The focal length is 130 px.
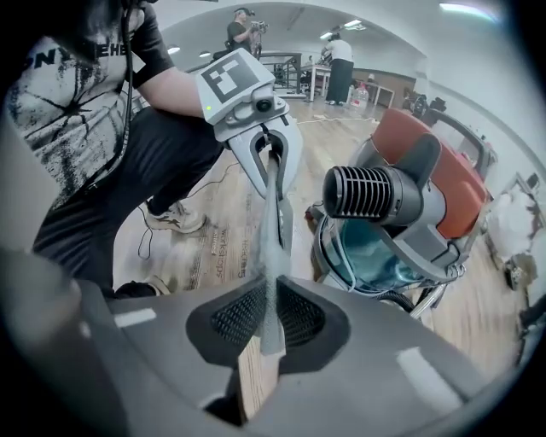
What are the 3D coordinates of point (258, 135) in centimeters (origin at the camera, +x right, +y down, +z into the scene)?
(-1.9, -10.7, 16.1)

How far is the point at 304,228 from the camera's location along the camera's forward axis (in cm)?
51.9

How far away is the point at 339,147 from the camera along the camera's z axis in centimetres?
92.0

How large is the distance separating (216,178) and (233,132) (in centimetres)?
66.5

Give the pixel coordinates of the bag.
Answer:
(273,255)

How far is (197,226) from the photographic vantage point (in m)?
0.530

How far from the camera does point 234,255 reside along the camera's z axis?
0.468 m

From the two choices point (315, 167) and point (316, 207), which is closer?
point (316, 207)

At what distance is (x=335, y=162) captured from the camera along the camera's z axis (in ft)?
2.585

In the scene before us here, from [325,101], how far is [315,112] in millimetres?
1229

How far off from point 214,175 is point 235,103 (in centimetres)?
71.5

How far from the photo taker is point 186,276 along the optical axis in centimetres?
41.8

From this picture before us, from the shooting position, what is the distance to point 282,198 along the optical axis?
175 mm

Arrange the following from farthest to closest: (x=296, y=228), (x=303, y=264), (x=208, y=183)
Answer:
(x=208, y=183)
(x=296, y=228)
(x=303, y=264)

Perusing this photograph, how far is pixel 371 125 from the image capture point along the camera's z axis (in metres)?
1.334

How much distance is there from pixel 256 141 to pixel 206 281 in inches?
18.94

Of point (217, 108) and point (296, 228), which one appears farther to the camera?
point (296, 228)

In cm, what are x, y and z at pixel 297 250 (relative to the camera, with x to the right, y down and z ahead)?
(9.0, 13.8, 46.7)
